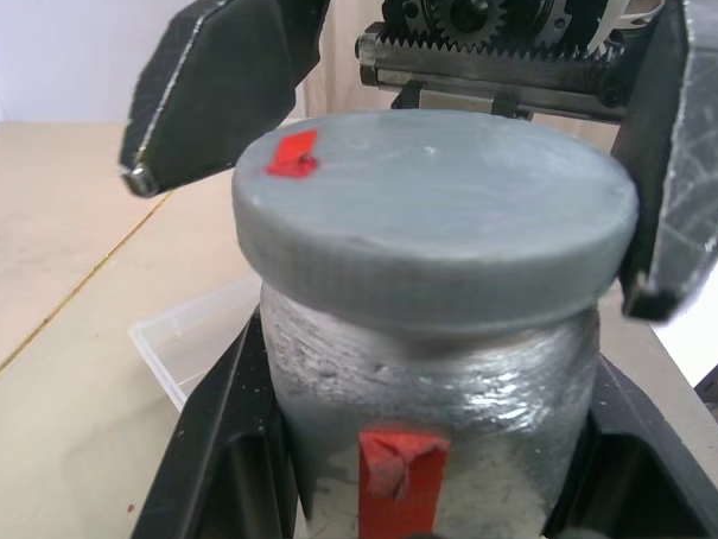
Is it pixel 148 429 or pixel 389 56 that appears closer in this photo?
pixel 389 56

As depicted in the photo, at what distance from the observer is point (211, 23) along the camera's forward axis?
0.07 m

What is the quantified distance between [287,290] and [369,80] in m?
0.08

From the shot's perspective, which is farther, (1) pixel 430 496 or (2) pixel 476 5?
(2) pixel 476 5

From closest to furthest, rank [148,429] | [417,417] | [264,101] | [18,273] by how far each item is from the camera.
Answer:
[417,417] < [264,101] < [148,429] < [18,273]

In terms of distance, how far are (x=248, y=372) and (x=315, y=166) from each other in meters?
0.03

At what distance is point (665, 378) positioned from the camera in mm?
236

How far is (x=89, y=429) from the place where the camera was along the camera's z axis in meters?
0.23

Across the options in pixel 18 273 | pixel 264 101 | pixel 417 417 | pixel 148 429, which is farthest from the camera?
pixel 18 273

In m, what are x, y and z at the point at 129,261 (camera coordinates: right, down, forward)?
(-0.181, -0.006, 0.366)

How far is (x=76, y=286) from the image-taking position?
0.34 meters

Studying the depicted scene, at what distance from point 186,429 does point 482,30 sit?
98 mm

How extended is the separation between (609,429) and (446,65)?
84 millimetres

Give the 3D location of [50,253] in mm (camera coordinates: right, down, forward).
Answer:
(-257, -13, 382)

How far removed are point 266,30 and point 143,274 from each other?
0.31 meters

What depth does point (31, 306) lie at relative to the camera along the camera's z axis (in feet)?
1.06

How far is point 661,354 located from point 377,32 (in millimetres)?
234

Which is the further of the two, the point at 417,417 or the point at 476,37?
the point at 476,37

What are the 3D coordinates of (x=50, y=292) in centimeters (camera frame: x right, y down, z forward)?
(-22.6, 1.7, 33.6)

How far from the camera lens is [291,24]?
0.09 m

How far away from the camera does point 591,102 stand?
0.10m

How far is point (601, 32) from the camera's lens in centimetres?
9.6

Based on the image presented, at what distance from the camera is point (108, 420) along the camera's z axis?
23.5cm
